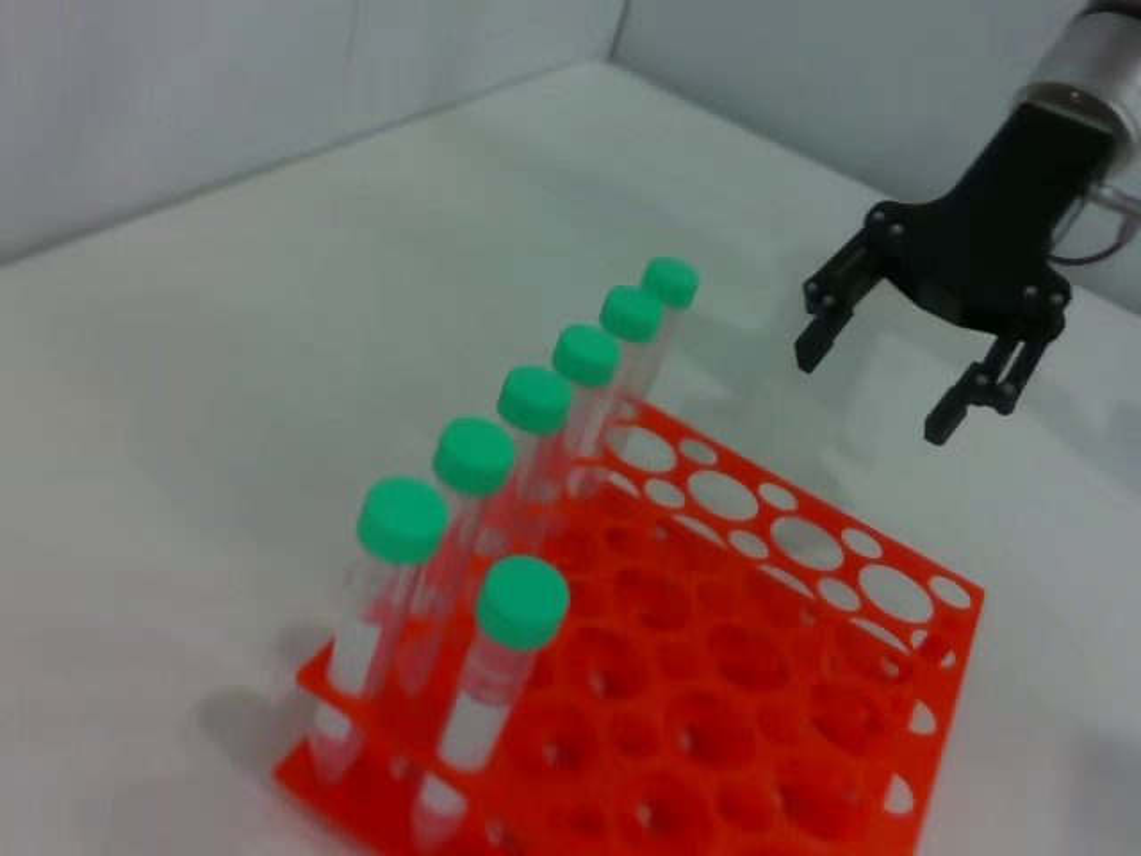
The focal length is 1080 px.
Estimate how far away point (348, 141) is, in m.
0.667
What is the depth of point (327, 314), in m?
0.524
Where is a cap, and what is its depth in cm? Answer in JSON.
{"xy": [525, 598], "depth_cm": 25.5}
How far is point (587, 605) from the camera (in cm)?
35.5
